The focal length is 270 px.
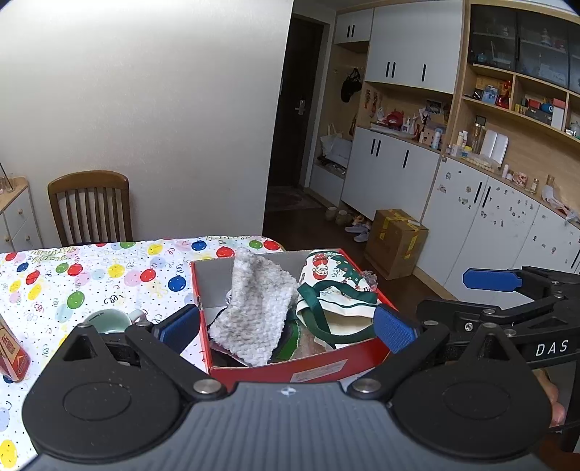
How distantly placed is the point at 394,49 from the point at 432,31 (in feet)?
1.40

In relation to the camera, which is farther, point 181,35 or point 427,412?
point 181,35

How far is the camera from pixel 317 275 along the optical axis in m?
0.44

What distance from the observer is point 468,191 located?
150.3cm

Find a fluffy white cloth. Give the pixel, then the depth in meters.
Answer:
(256,308), 0.343 meters

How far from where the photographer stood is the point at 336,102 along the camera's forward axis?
2.85 meters

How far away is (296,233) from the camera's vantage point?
237.5 centimetres

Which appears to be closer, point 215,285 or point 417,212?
point 215,285

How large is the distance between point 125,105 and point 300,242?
1.67 metres

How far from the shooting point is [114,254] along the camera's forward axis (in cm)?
55.5

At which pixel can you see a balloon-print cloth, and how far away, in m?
(91,275), 0.475 m

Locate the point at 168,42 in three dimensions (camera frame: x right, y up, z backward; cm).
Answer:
(-51.9, 86.8, -86.0)

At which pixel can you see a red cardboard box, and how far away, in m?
[290,368], 0.291 m

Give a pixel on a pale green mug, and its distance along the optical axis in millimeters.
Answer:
(109,321), 333 millimeters

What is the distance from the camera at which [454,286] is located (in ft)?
5.47

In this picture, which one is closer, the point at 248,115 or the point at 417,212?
the point at 248,115

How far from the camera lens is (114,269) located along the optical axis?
20.17 inches

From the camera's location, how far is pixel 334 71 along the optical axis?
2.64 metres

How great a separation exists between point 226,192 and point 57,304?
106.7 cm

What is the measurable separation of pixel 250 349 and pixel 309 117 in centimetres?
309.3

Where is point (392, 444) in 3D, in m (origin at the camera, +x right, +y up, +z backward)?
(0.020, -0.039, -0.038)

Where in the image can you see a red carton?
(11,351)
